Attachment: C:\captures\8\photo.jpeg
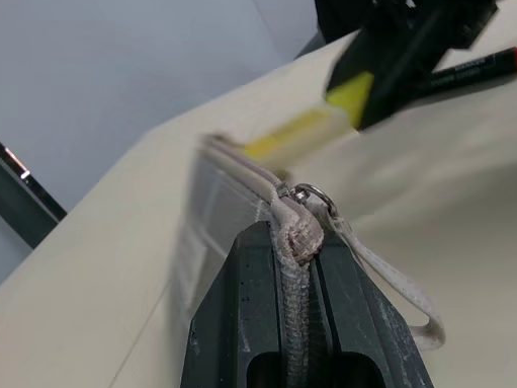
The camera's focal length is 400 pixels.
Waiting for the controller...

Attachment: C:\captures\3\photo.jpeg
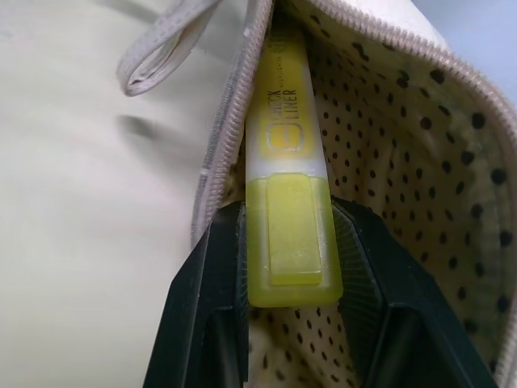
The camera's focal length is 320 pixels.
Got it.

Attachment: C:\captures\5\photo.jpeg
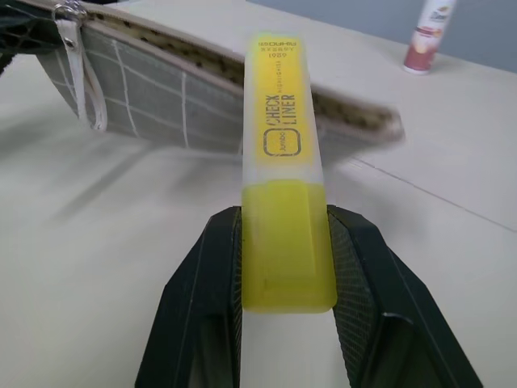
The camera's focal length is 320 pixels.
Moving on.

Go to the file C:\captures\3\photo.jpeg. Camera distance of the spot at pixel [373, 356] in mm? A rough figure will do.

Roughly 62 mm.

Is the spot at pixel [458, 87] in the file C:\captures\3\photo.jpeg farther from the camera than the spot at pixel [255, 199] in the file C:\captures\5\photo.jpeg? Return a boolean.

False

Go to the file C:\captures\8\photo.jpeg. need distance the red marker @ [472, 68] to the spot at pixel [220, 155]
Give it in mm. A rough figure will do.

Roughly 272 mm.

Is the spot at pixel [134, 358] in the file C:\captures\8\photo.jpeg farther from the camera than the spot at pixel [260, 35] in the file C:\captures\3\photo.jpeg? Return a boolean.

True

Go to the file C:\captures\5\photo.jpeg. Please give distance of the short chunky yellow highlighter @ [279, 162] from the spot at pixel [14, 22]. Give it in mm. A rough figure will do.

Roughly 171 mm.

